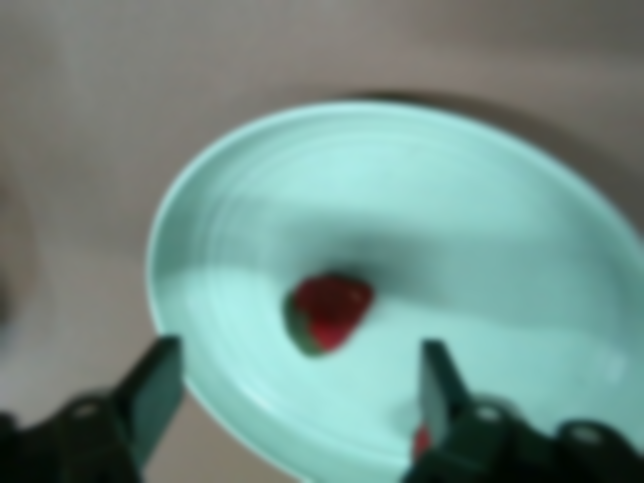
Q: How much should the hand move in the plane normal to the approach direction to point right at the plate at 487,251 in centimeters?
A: right by 6.9, then up by 3.9
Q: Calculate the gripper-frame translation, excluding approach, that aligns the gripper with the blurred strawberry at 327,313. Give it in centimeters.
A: right by 0.9, then up by 1.3
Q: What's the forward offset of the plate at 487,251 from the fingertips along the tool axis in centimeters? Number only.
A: 1.8
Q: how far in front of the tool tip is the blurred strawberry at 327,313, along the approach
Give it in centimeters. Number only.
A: 2.3
